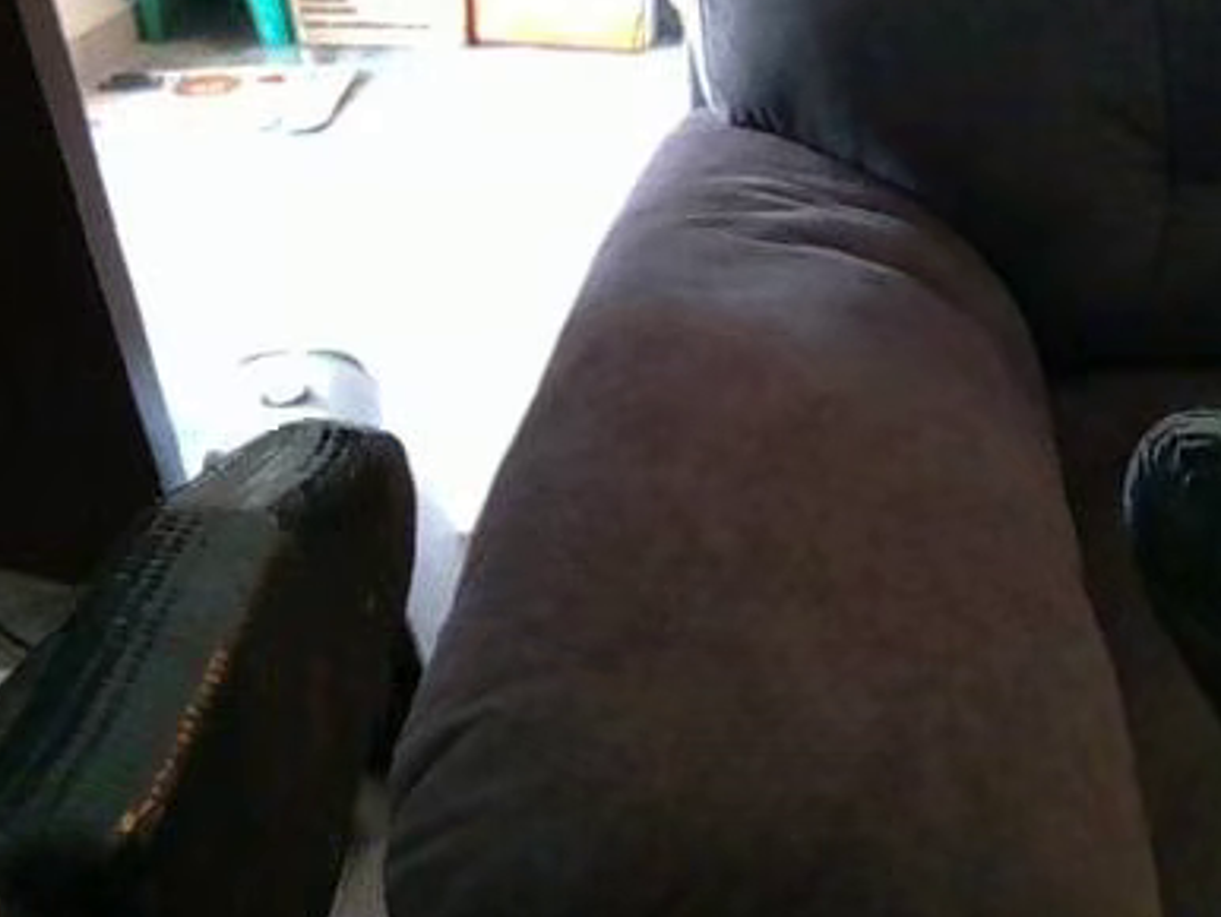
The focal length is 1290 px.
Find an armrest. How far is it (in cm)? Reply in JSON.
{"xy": [770, 807], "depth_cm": 38.1}
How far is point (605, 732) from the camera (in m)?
0.396
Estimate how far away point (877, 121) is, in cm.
78.4
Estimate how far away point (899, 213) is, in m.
0.771
